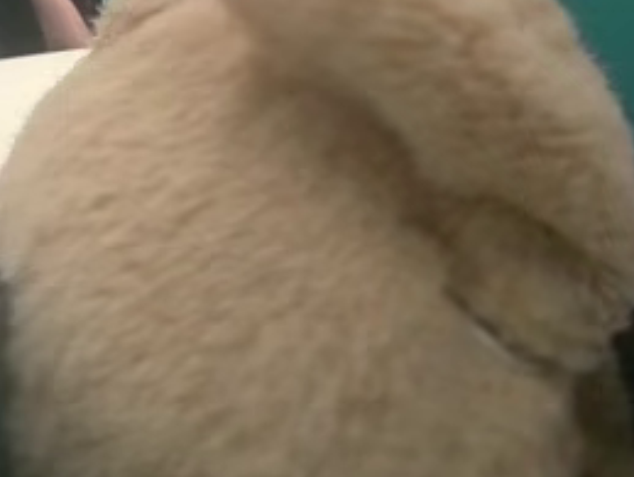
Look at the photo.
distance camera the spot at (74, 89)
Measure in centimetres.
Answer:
9.7 centimetres
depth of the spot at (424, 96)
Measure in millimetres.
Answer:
76 millimetres
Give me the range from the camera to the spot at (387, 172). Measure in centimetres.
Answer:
8.1 centimetres
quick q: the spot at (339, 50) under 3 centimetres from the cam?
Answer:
no
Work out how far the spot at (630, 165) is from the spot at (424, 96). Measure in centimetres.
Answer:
1.9 centimetres
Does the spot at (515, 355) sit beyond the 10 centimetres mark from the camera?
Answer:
no
